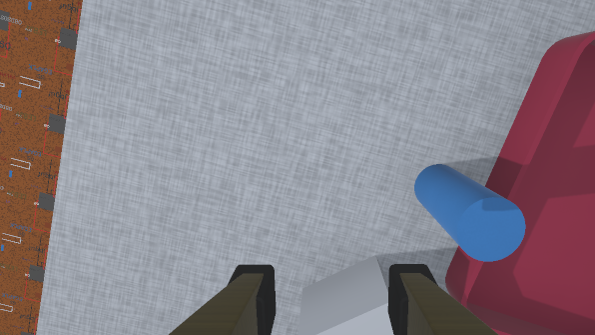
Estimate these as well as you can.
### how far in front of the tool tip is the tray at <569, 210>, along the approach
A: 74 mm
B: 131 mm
B: 131 mm

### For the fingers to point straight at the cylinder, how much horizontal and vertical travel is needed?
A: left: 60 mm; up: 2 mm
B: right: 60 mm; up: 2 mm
B: right: 60 mm; up: 2 mm

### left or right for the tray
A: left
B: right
B: right

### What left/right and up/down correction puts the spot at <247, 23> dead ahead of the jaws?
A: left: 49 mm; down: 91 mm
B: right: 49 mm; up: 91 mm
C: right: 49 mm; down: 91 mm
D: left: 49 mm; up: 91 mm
D: left: 49 mm; up: 91 mm

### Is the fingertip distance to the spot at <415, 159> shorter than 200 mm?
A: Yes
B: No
A: Yes

